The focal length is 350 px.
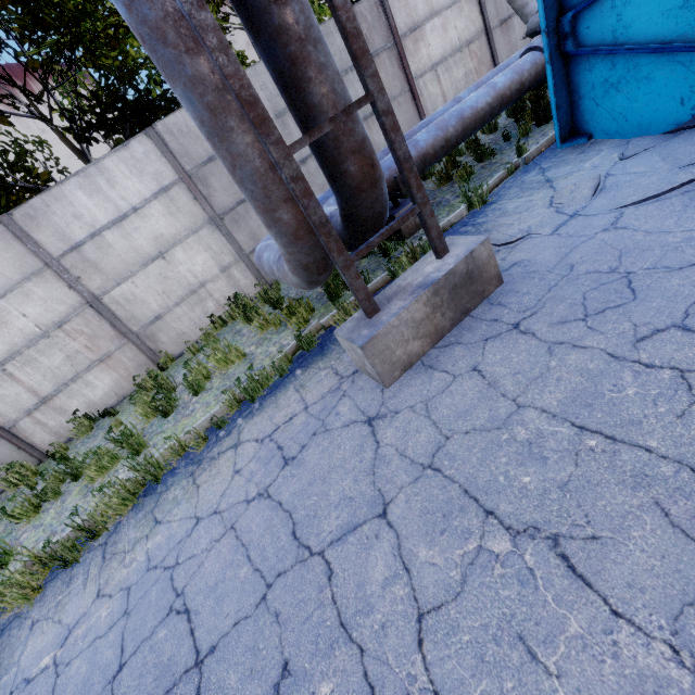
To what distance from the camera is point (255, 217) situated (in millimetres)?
7711

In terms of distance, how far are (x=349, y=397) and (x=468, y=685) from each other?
2.36 metres

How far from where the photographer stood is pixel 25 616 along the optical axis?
366 cm

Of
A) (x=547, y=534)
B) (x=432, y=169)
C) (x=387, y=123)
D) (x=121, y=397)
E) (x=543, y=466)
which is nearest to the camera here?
(x=547, y=534)

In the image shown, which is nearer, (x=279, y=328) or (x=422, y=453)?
(x=422, y=453)

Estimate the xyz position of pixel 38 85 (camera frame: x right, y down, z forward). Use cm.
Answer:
(-4726, -4012, 5316)

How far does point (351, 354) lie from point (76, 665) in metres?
3.48

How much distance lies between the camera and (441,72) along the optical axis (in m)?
8.84

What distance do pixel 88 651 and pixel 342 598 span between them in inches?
95.8

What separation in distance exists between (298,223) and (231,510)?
281cm

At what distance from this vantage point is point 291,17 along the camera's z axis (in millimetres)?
2854

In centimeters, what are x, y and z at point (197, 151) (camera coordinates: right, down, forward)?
(-295, -385, 682)

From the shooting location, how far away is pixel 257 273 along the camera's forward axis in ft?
26.5

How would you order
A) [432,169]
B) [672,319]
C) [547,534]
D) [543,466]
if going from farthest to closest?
[432,169] → [672,319] → [543,466] → [547,534]

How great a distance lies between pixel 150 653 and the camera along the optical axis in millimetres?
2584

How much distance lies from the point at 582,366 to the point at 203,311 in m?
7.29

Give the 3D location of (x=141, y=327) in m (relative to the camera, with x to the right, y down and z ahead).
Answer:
(-4.34, -0.42, 7.33)

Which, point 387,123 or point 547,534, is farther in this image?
point 387,123

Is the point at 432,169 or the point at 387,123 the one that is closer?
the point at 387,123

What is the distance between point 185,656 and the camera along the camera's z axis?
2426 millimetres

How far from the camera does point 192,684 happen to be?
2254 millimetres

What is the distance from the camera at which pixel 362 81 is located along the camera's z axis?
2.82 m

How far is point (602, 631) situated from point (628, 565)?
0.32 meters
